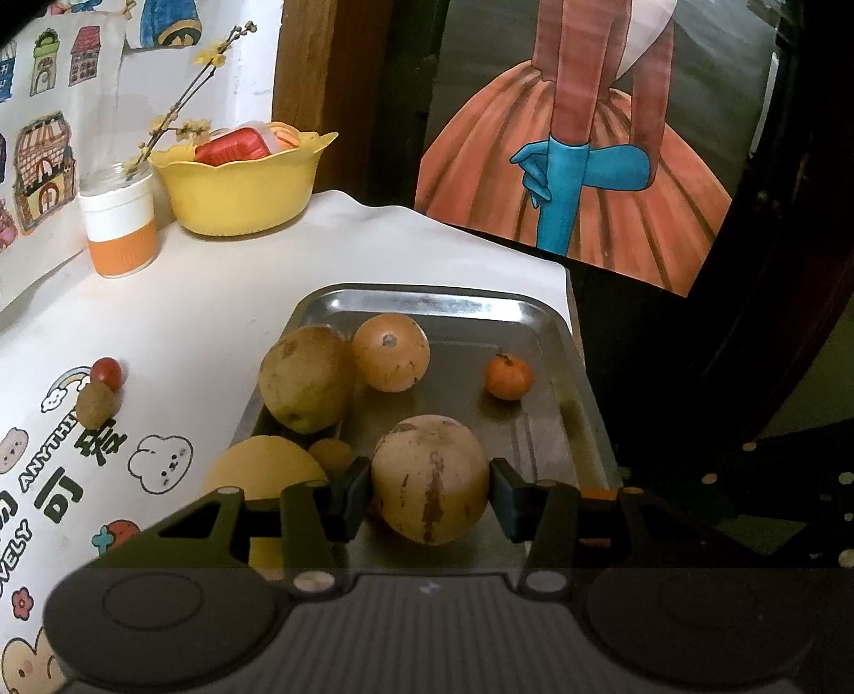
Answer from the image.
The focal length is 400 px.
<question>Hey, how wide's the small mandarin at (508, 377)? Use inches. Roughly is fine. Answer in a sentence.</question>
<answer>The width across the small mandarin at (508, 377) works out to 1in.</answer>
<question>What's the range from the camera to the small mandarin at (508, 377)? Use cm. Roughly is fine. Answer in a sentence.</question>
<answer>Measured from the camera, the small mandarin at (508, 377) is 23cm away.</answer>
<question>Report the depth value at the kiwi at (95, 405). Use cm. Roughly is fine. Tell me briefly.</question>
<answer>From the lens, the kiwi at (95, 405) is about 17cm away.</answer>
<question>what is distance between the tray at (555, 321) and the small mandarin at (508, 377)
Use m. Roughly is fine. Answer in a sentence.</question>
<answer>The direct distance between the tray at (555, 321) and the small mandarin at (508, 377) works out to 0.09m.</answer>
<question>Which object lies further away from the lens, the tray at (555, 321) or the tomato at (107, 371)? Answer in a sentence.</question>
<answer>Between the tray at (555, 321) and the tomato at (107, 371), the more distant from the lens is the tray.</answer>
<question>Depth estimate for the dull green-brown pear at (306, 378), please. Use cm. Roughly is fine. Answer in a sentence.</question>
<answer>The dull green-brown pear at (306, 378) appears at a camera distance of 18cm.</answer>
